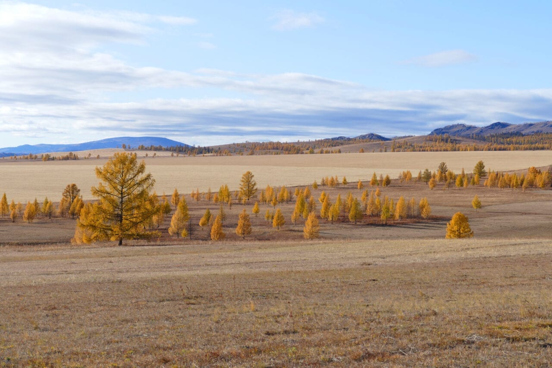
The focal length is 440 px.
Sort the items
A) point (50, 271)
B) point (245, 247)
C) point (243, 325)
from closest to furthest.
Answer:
point (243, 325) < point (50, 271) < point (245, 247)

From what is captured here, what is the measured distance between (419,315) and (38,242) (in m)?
68.2

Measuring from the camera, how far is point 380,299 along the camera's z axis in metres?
18.4

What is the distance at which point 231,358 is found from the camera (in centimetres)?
1131

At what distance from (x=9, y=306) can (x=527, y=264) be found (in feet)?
90.8

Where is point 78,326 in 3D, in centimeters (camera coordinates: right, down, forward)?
(-676, 489, 1501)

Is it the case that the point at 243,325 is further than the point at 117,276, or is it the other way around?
the point at 117,276

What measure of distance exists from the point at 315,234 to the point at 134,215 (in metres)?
39.9

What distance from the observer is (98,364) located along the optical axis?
11125 mm

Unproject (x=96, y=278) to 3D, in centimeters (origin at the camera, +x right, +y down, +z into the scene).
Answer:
(-993, 522, 2420)

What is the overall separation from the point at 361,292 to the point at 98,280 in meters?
14.0

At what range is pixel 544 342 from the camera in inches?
461

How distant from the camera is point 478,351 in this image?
1121 cm

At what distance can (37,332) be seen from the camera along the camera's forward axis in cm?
1429

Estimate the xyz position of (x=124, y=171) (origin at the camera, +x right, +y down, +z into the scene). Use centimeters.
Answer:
(-1506, -124, 4350)

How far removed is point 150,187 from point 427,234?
5249 cm

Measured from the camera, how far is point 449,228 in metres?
64.1

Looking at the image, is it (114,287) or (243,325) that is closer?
(243,325)

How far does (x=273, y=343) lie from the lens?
1246cm

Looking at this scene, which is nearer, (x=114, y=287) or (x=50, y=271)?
(x=114, y=287)

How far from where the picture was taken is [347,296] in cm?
1931

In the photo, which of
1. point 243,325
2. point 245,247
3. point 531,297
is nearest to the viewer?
point 243,325

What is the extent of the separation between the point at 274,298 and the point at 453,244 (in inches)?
979
